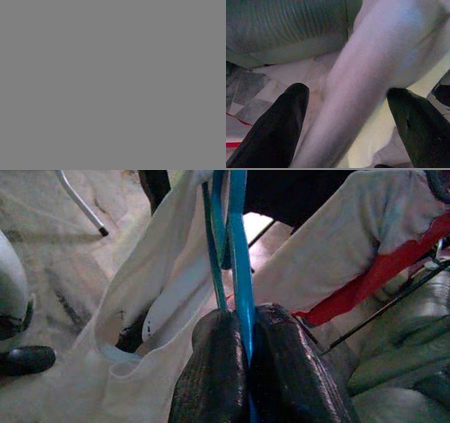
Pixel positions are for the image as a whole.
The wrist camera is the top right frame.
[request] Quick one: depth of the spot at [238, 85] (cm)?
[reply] 88.0
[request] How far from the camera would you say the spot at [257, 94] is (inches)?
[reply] 33.1
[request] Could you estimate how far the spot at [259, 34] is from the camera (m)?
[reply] 0.535
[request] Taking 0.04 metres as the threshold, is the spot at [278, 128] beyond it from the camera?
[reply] Yes
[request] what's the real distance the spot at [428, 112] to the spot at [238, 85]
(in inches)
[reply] 41.6
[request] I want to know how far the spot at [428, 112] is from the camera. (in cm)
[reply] 6.4
